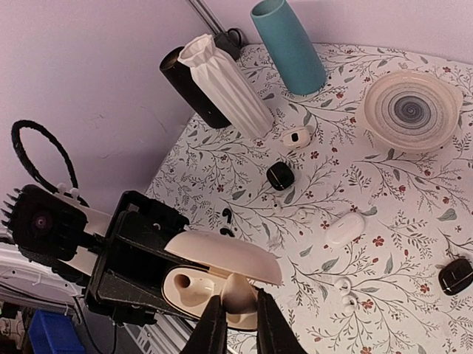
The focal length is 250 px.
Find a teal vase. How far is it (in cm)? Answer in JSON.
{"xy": [284, 37], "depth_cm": 40.0}
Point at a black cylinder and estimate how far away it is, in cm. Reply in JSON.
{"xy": [176, 71], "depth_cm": 46.5}
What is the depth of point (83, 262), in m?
0.159
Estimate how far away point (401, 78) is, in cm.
40.6
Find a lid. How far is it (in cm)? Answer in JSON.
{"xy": [216, 251], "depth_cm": 9.7}
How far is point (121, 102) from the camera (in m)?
0.609
